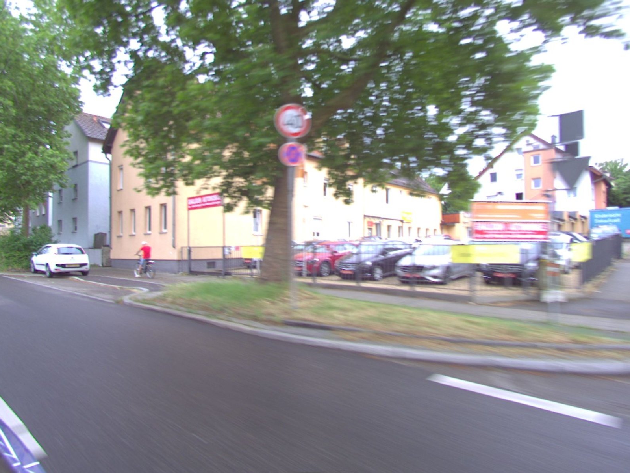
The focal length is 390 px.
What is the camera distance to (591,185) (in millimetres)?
42890

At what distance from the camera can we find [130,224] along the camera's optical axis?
24971mm

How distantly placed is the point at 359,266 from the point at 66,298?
939 centimetres

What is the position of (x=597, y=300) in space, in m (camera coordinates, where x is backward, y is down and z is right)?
(-10.64, 1.68, 7.60)

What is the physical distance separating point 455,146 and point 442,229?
39.0 meters

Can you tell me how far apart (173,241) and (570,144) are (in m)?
18.4

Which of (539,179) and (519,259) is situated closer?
(519,259)

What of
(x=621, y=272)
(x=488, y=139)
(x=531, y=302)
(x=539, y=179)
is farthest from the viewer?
(x=539, y=179)

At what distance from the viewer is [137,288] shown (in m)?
13.8

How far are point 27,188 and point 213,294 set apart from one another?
19.2 metres

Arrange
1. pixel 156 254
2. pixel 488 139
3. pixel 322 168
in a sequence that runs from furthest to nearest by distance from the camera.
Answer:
pixel 156 254 → pixel 322 168 → pixel 488 139

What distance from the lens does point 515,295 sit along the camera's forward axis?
11.1 metres

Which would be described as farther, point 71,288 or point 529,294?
point 71,288

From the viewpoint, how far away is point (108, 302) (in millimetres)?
10044

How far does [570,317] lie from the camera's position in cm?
884

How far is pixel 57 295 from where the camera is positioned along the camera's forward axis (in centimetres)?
1133

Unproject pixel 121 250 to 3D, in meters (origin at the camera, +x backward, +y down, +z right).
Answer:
(-25.45, 0.90, -12.59)

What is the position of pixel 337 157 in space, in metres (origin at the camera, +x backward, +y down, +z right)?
(-9.18, -1.80, 0.53)

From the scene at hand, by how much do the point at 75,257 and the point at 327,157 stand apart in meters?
14.7

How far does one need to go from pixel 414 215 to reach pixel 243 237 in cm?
2309

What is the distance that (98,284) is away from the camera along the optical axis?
52.2 ft

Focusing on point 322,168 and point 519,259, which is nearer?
point 519,259

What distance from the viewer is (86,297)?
11.2 m
